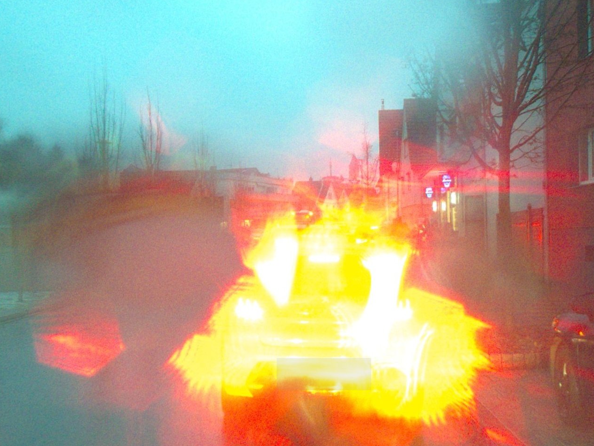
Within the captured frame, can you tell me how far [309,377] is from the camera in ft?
19.0

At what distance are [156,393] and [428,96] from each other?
517 centimetres

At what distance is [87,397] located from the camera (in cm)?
713

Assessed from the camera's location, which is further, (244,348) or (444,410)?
(444,410)

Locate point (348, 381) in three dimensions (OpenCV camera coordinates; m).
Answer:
(0.40, 1.16, 5.79)

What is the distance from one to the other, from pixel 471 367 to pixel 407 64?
167 inches

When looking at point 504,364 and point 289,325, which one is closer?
point 289,325

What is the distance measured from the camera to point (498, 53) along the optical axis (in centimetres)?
923

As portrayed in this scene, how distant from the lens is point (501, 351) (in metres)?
8.66

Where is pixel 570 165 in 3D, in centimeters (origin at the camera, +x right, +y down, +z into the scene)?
(624, -125, 1703)

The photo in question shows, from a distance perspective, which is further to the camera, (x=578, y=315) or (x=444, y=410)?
(x=444, y=410)

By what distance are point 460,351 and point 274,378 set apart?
4.02 metres

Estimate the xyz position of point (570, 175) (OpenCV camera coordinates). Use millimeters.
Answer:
(6255, -1029, 17064)

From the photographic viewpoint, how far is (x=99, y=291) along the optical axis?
18.0 meters

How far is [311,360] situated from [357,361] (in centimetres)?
36

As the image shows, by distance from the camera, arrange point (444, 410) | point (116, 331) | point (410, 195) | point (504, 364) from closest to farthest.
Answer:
point (444, 410)
point (504, 364)
point (116, 331)
point (410, 195)

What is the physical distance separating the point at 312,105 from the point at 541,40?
12.2 feet

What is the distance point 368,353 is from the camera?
19.2 feet

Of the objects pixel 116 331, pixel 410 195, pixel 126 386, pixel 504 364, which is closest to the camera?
pixel 126 386

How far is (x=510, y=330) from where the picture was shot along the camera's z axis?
9593 mm

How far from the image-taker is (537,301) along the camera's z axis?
15099mm

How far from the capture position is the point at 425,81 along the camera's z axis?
9.90m

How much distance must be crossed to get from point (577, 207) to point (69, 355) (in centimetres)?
1171
